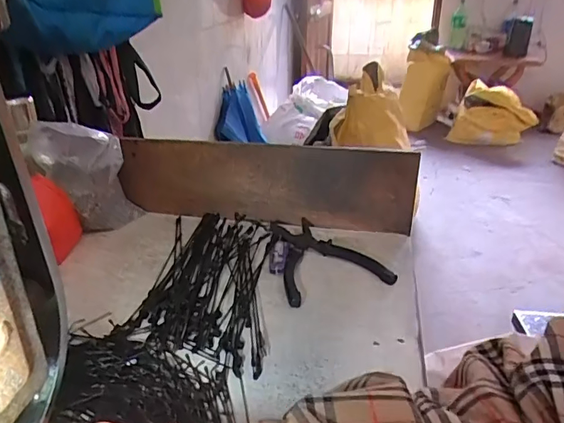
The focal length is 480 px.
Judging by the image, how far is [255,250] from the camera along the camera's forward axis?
60.8cm

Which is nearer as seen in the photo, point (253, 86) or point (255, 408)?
point (255, 408)

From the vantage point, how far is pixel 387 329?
480 millimetres

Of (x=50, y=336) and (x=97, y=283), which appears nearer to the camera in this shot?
(x=50, y=336)

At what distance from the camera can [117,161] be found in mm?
614

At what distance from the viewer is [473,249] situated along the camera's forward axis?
6.899 ft

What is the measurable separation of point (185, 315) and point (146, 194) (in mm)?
270

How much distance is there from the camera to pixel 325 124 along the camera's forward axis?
8.527 feet

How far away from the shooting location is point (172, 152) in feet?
2.14

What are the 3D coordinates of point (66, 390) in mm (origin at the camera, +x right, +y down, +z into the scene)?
(-177, 147, 382)

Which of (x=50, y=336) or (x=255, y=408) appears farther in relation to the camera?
(x=255, y=408)

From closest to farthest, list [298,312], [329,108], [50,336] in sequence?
[50,336] < [298,312] < [329,108]

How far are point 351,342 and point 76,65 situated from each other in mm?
639

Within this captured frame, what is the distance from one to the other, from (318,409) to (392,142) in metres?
2.41

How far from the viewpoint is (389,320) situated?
0.49 m

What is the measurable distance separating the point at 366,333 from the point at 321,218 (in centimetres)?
22.2

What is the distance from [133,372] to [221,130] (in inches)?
64.44

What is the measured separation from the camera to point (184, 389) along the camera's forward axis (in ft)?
1.30

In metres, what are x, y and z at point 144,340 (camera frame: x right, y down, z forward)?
(-0.132, 0.124, 0.451)

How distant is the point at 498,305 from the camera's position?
1.86 m

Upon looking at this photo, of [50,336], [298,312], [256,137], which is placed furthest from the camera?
[256,137]

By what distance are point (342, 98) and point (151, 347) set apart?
244.1cm

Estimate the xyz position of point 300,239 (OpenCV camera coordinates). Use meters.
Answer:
(0.023, 0.036, 0.609)
